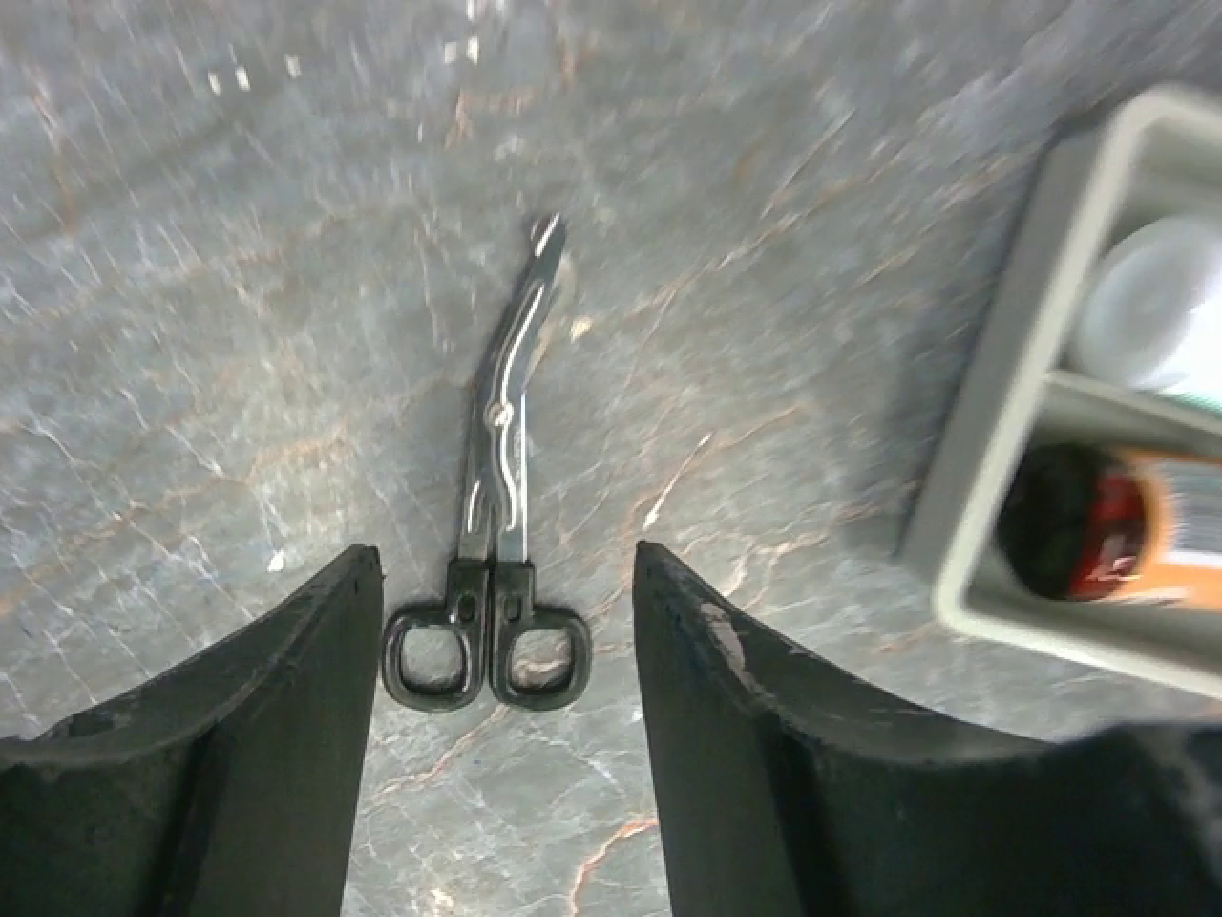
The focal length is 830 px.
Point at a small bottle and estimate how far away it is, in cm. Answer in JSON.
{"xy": [1146, 526], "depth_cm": 20.8}
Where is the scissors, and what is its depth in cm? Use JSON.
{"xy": [487, 612], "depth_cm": 24.5}
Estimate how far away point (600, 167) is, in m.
0.23
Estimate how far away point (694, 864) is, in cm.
10.2
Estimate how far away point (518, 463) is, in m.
0.24
